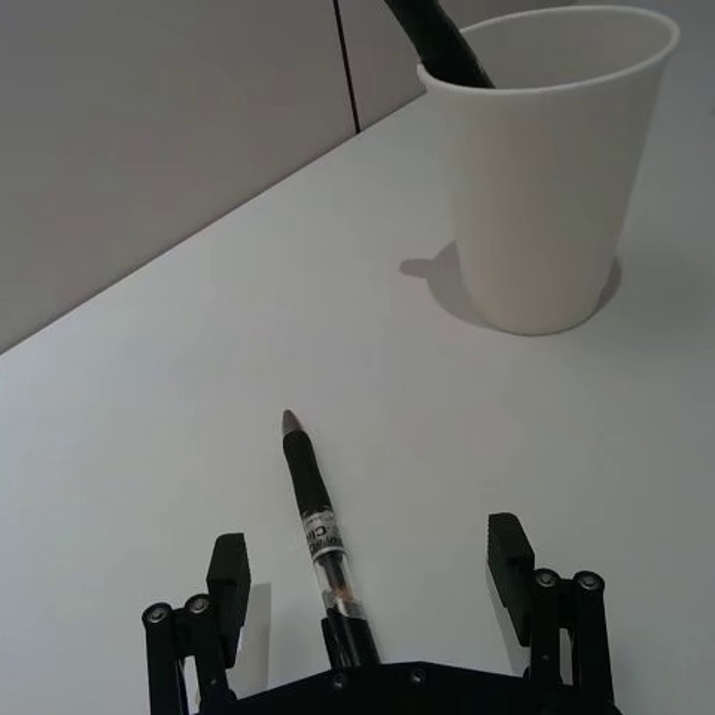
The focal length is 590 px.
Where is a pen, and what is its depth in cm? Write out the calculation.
Position in the image: (443, 51)
Edge pixels: (419, 55), (458, 31)
Size in pixels = √((458 − 419)² + (55 − 31)²) = 46 px
Physical size ≈ 1.7 cm
Distance = focal length × physical size ÷ size in pixels = 590 × 1.7 ÷ 46 = 21.8 cm
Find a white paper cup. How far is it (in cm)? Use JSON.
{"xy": [542, 148], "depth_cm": 20.6}
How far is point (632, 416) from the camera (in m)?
0.242
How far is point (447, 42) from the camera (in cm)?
21.8
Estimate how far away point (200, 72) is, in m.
0.364
